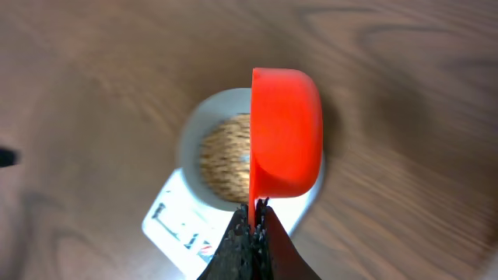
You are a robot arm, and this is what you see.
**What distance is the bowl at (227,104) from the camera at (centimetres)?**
It's about 26.6 cm away.

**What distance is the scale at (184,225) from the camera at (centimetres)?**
It's about 29.6 cm away.

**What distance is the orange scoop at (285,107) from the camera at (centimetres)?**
It's about 9.9 cm away.

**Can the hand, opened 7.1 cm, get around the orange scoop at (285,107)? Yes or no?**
yes

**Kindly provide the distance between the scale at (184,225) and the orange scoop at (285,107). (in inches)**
About 9.6 in apart.

